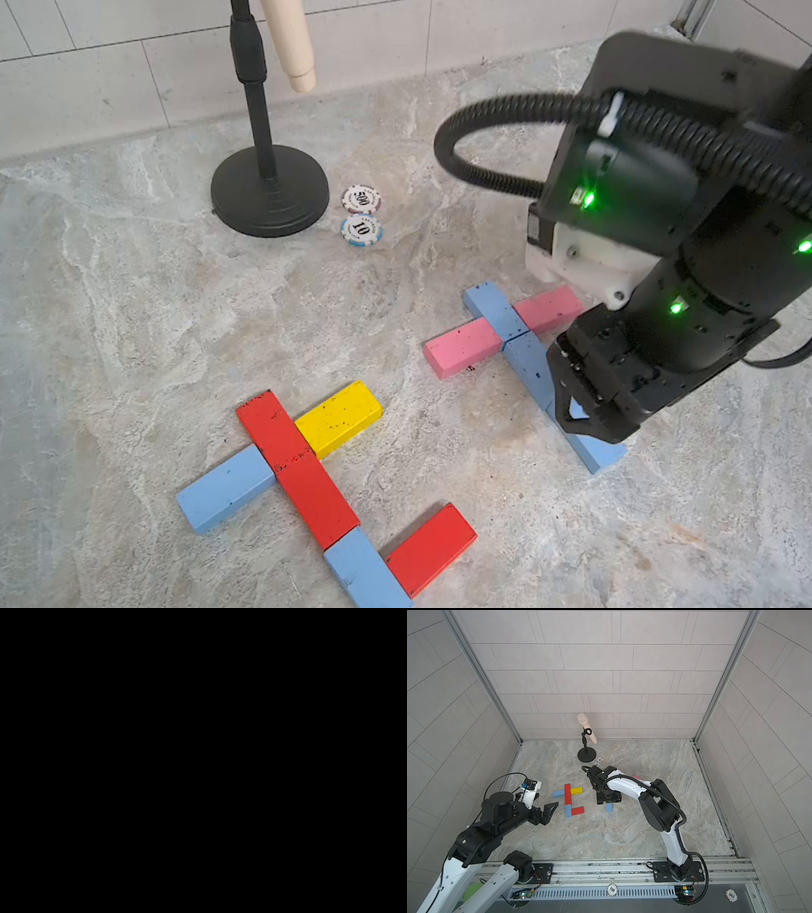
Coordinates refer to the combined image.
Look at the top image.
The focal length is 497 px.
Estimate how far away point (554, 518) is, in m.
0.36
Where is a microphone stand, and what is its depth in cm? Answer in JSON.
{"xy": [269, 203], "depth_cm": 47.8}
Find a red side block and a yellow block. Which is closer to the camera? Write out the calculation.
Red side block: at (432, 548), depth ≈ 33.3 cm
Yellow block: at (340, 418), depth ≈ 37.4 cm
Comparison: 33.3 < 37.4
Closer: red side block
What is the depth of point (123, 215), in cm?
47.6
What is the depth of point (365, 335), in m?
0.43
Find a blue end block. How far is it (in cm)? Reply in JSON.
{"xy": [366, 578], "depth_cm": 31.9}
